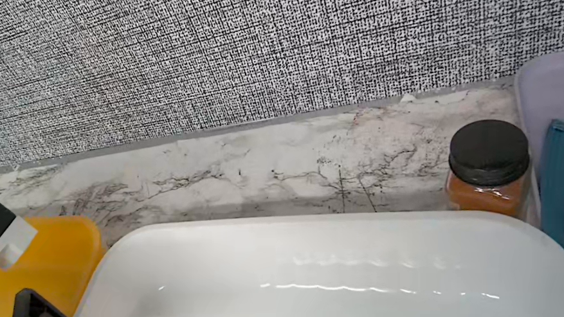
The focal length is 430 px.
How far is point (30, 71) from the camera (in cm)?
65.4
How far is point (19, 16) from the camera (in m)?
0.589
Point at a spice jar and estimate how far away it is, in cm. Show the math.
Pixel: (489, 154)
Edge pixels: (482, 210), (494, 120)
Apparent size = √((494 − 482)² + (210 − 120)²) = 91 px
Actual size ≈ 5.5 cm
Depth = focal length × actual size / apparent size = 430 × 5.5 / 91 = 26.0 cm
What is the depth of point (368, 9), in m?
0.459
